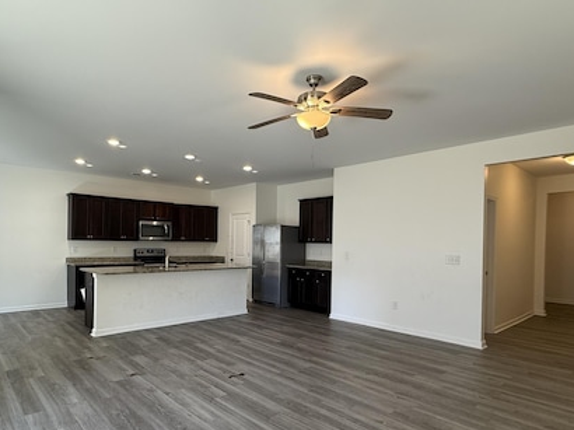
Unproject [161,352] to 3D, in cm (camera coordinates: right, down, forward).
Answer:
(-160, 174, 395)

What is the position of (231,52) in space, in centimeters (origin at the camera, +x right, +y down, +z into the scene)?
(-42, -114, 249)

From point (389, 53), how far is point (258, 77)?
100 centimetres

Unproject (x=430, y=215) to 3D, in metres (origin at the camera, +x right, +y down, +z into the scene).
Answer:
(2.09, 0.04, 5.26)

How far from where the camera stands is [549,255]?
8542mm

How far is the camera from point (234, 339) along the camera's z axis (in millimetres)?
4623

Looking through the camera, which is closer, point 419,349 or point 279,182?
point 419,349

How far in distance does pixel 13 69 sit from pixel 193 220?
19.6ft

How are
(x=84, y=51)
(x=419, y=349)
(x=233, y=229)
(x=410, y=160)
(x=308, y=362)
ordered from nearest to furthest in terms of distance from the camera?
1. (x=84, y=51)
2. (x=308, y=362)
3. (x=419, y=349)
4. (x=410, y=160)
5. (x=233, y=229)

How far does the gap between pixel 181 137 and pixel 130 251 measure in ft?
13.8

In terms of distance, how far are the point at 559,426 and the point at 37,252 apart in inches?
311

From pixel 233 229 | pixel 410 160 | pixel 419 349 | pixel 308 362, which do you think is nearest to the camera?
pixel 308 362

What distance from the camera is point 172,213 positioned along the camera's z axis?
8.04 m

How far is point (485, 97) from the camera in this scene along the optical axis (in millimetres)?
3413

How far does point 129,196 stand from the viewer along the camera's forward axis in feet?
25.0

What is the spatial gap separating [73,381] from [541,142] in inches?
232

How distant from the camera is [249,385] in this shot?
10.2 feet

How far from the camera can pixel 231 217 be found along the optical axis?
8.58m

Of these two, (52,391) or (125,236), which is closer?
(52,391)

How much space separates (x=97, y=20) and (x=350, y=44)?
1.63m

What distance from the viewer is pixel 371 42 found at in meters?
2.44

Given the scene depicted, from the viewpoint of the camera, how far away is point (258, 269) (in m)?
7.71

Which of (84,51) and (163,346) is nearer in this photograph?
(84,51)
